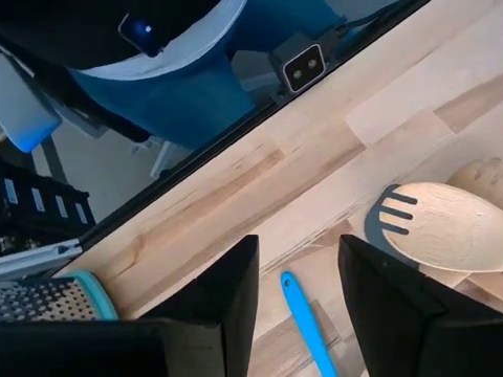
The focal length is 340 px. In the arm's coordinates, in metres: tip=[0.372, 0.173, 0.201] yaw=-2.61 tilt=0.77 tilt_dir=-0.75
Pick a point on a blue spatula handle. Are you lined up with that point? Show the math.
Blue spatula handle: at (308, 320)
Spot straight below the gripper: (347, 295)
Error right in the image ≈ -0.034 m
Error up in the image ≈ -0.021 m
Image right, in the arm's axes = (cos(yaw), sin(yaw)) = (cos(-2.61), sin(-2.61)) = (-0.862, -0.507)
Image up, in the arm's axes = (-sin(yaw), cos(yaw)) = (0.507, -0.862)
Move = error right × image right + error up × image up = -0.034 × (-0.862, -0.507) + (-0.021) × (0.507, -0.862) = (0.019, 0.035) m
New position = tip + move = (0.372, 0.173) + (0.019, 0.035) = (0.391, 0.208) m
Length of the move = √(0.019² + 0.035²) = 0.040 m
Lined up (within 0.02 m)? 0.040 ≥ 0.02, so no
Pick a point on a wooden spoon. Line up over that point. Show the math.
Wooden spoon: at (485, 240)
Spot straight below the gripper: (347, 295)
Error right in the image ≈ 0.104 m
Error up in the image ≈ 0.033 m
Image right, in the arm's axes = (cos(yaw), sin(yaw)) = (cos(-2.61), sin(-2.61)) = (-0.862, -0.507)
Image up, in the arm's axes = (-sin(yaw), cos(yaw)) = (0.507, -0.862)
Move = error right × image right + error up × image up = 0.104 × (-0.862, -0.507) + 0.033 × (0.507, -0.862) = (-0.073, -0.081) m
New position = tip + move = (0.372, 0.173) + (-0.073, -0.081) = (0.299, 0.092) m
Length of the move = √((-0.073)² + (-0.081)²) = 0.109 m
Lined up before the move (within 0.02 m)? 0.109 ≥ 0.02, so no
